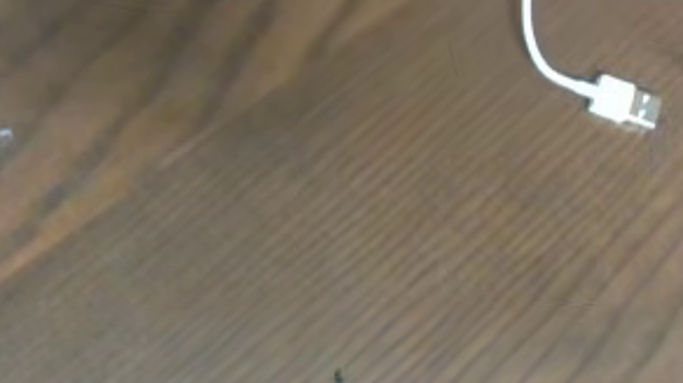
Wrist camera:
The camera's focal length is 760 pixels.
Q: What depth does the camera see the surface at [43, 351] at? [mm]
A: About 259 mm
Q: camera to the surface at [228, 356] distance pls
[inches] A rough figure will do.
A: About 11 in
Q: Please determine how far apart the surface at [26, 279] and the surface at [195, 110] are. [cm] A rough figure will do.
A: About 9 cm
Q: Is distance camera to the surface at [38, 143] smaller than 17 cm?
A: No
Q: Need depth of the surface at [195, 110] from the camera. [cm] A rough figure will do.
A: About 28 cm
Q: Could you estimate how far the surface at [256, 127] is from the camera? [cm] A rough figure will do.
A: About 28 cm
